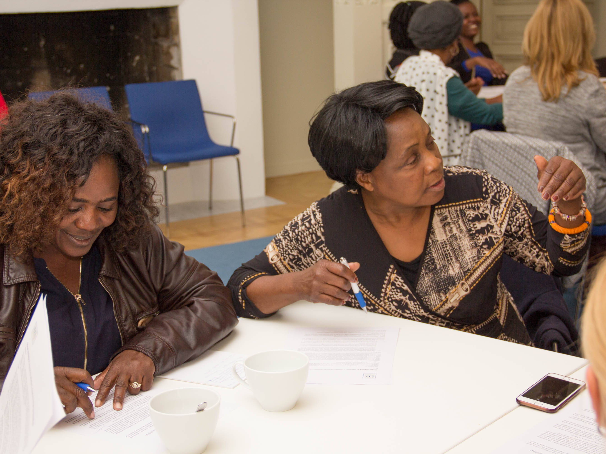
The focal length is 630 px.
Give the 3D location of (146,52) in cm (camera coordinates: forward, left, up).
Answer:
(519, 129, 145)

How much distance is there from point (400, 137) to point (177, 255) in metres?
0.59

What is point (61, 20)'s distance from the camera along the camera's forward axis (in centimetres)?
481

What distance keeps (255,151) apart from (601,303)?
4.95m

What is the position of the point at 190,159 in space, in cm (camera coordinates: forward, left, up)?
(436, 78, 47)

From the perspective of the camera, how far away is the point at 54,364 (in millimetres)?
1292

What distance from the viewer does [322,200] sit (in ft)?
5.36

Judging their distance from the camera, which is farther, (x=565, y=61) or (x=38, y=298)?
(x=565, y=61)

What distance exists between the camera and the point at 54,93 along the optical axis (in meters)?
1.34

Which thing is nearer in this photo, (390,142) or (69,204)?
(69,204)

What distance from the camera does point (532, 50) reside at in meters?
2.73

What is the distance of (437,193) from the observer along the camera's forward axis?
150 cm

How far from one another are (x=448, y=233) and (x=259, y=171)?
3.97 meters

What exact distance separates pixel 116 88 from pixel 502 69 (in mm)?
2986

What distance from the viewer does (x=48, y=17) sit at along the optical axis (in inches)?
188

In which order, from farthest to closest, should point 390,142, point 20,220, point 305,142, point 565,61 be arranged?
point 305,142
point 565,61
point 390,142
point 20,220

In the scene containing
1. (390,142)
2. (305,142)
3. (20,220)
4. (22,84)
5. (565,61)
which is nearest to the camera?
(20,220)

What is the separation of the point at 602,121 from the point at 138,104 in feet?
10.6

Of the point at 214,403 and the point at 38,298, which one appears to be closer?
the point at 214,403

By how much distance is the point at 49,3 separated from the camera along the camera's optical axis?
15.2 feet

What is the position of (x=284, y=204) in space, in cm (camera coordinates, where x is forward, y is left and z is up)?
(516, 15, 18)

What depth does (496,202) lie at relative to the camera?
1.53 m

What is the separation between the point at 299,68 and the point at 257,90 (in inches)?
43.2
